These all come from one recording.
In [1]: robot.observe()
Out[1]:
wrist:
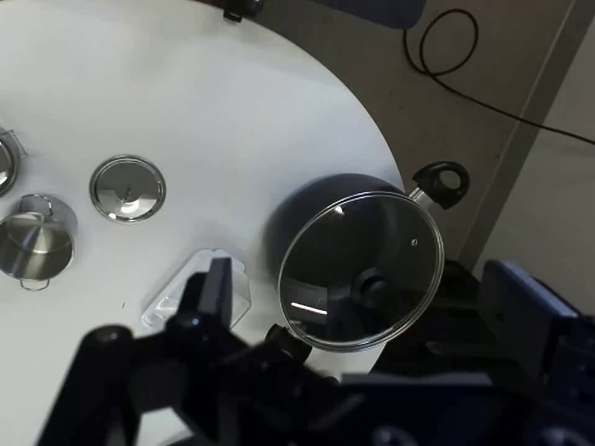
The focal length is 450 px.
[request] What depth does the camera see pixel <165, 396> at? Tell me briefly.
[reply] Roughly 0.111 meters from the viewpoint.
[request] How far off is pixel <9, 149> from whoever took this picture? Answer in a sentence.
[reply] The depth is 0.503 meters.
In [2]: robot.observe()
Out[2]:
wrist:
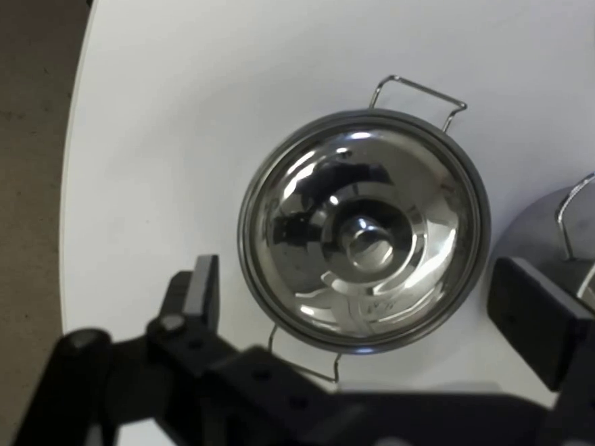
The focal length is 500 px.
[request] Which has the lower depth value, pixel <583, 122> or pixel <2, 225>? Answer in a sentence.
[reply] Pixel <583, 122> is nearer the lens.
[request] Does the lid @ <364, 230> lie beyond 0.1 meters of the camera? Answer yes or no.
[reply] yes
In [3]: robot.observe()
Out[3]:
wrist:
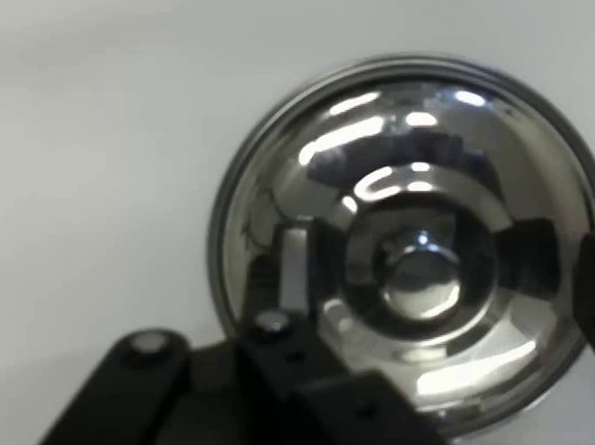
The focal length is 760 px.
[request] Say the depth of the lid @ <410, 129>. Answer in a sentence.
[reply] The lid @ <410, 129> sits about 0.179 meters away.
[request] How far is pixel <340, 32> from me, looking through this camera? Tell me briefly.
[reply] Maybe 0.178 meters.
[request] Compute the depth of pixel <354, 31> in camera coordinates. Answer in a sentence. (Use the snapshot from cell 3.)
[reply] I'd say 0.178 meters.
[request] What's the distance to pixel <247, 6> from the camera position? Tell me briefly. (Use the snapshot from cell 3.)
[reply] 0.178 meters or so.
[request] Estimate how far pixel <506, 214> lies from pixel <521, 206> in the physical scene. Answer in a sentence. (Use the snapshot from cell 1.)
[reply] I get 0.074 meters.
